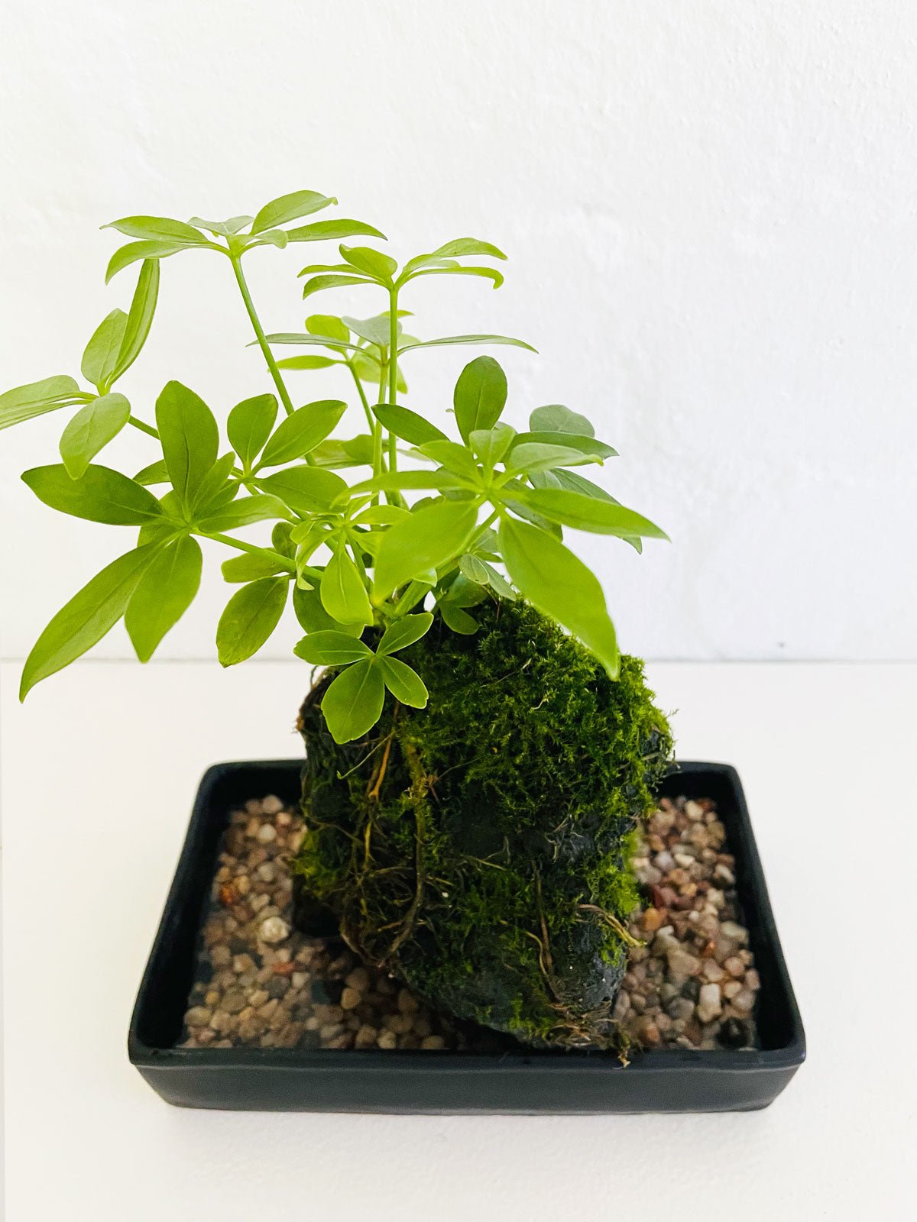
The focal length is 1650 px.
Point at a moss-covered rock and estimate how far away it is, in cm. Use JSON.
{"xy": [493, 826], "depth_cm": 51.9}
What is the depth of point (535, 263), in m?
0.701
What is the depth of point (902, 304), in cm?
71.1
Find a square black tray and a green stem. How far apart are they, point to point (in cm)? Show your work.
Square black tray: at (452, 1068), depth ≈ 53.8 cm
Green stem: at (260, 335), depth ≈ 47.5 cm
Gap in the image plane ≈ 23.5 cm
Depth gap = 53.8 - 47.5 = 6.3 cm
Straight-line distance = √(gap in the image plane² + depth gap²) = √(23.5² + 6.3²) = 24.3 cm
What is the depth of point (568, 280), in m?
0.706
